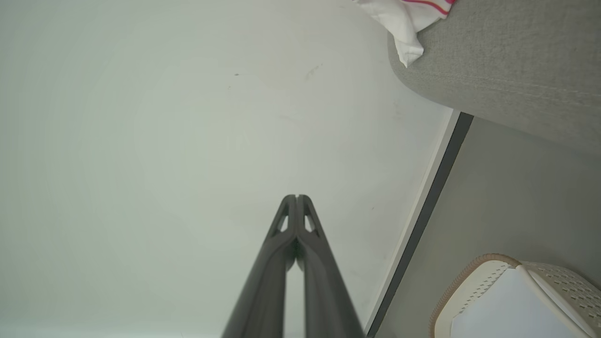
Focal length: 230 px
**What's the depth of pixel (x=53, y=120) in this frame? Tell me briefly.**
Roughly 510 mm from the viewpoint.

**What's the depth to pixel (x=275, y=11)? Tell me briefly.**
That's 450 mm.

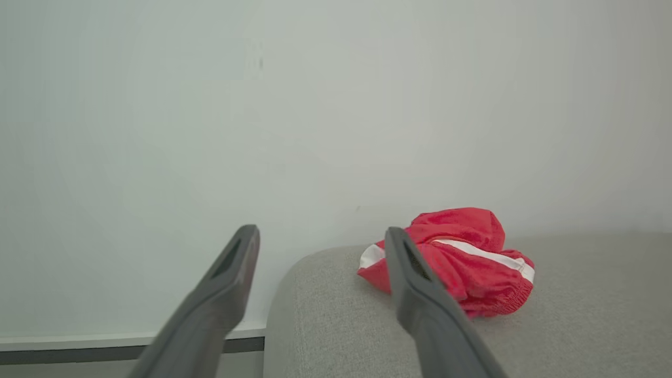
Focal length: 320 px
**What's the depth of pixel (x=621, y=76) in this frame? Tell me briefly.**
Roughly 620 mm from the viewpoint.

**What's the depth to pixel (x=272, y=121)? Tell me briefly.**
That's 538 mm.

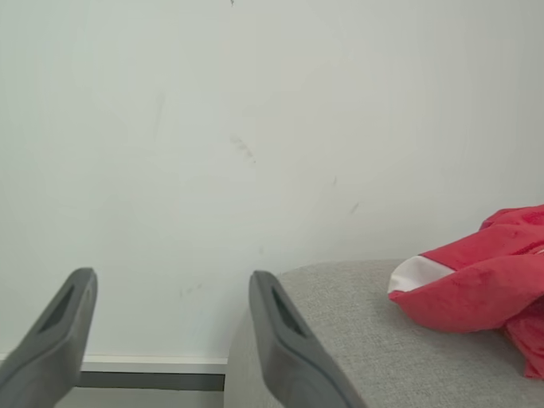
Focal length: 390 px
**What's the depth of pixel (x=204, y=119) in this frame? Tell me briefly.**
Roughly 494 mm from the viewpoint.

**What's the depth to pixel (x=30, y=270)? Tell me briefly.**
That's 518 mm.

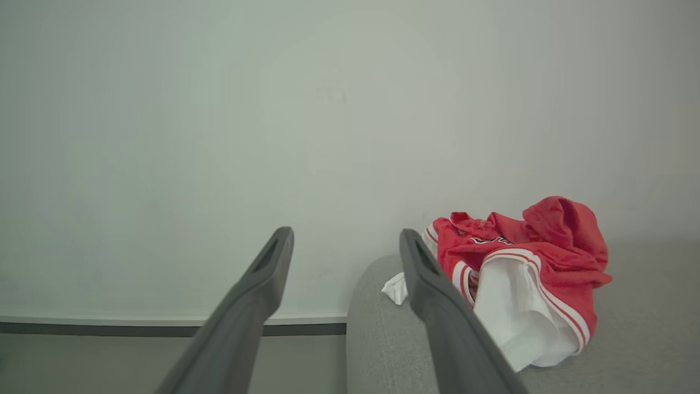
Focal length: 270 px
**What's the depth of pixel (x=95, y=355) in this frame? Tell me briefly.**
Roughly 631 mm from the viewpoint.

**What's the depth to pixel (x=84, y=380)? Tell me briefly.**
That's 564 mm.

